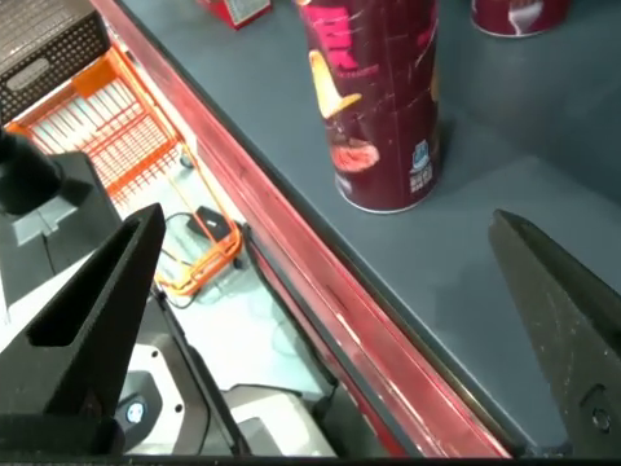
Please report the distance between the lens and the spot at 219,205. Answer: 142.3 centimeters.
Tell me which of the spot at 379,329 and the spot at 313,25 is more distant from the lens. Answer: The spot at 379,329.
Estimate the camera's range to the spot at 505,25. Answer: 31.3 centimeters.
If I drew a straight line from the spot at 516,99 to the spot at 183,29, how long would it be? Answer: 36.1 centimeters.
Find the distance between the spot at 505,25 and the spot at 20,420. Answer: 36.2 centimeters.
